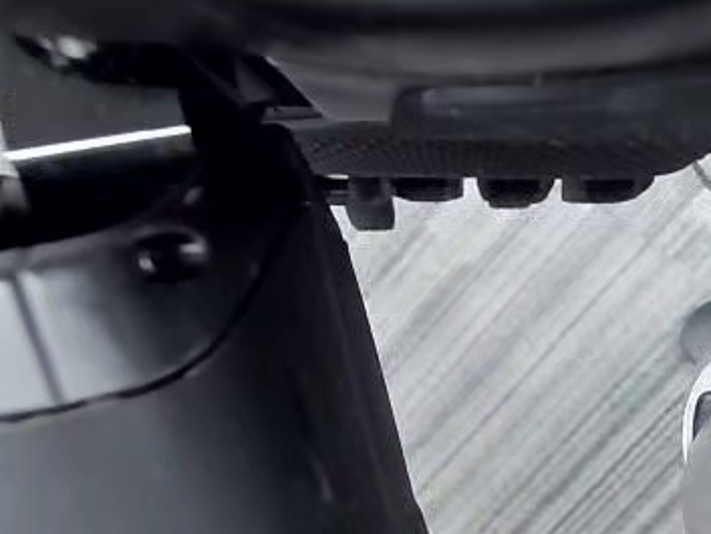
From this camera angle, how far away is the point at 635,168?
77 millimetres

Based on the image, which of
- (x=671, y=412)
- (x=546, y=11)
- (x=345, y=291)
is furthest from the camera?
(x=671, y=412)

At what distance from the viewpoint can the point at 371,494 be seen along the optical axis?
68 mm

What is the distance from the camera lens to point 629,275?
0.58 m

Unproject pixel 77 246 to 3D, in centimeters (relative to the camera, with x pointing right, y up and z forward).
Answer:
(-2.2, 0.1, 5.1)

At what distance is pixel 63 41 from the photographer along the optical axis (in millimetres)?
58

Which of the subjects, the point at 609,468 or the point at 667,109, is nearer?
the point at 667,109

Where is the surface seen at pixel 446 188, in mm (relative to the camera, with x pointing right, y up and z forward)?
(14, 12, 94)

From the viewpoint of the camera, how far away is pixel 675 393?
54.0 centimetres

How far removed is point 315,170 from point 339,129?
1.1 centimetres

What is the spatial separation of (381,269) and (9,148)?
2.149ft

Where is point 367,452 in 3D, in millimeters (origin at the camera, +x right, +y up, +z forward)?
(1, -22, 69)

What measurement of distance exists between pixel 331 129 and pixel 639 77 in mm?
33

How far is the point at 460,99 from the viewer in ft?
0.21

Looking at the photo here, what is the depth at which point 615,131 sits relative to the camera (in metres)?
0.07

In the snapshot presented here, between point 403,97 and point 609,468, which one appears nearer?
point 403,97

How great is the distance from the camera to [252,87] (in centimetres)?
6.3

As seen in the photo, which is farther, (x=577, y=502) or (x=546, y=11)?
(x=577, y=502)

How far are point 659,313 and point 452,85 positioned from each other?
57.9 cm

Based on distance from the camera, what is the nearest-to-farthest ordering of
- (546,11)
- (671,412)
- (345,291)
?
(546,11) < (345,291) < (671,412)

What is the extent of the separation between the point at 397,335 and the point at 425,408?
8.8 centimetres

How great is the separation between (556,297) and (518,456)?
168 millimetres

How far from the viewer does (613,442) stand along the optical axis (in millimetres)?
555
